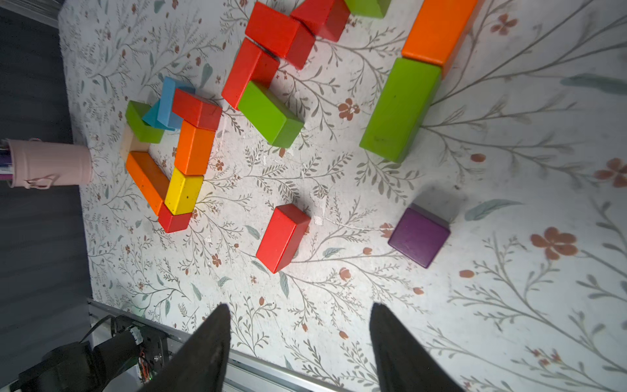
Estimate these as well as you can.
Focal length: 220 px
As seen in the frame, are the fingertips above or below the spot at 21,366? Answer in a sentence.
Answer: The fingertips appear above the spot at 21,366 in the frame.
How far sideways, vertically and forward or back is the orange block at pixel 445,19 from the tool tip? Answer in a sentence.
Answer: 8.5 centimetres to the right, 11.6 centimetres up and 10.2 centimetres forward to get there.
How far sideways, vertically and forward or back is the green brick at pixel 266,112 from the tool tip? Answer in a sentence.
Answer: 3.7 centimetres to the left, 5.8 centimetres up and 15.4 centimetres forward to get there.
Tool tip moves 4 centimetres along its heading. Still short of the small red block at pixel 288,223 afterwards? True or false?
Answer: true
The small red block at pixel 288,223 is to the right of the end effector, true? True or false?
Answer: false
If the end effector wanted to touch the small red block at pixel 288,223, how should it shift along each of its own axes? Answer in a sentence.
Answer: Using the gripper's own axes, the move from the fingertips to the small red block at pixel 288,223 is 1.6 centimetres to the left, 2.8 centimetres down and 10.8 centimetres forward.
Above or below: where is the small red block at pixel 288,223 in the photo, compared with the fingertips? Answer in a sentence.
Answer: In the photo, the small red block at pixel 288,223 is above the fingertips.
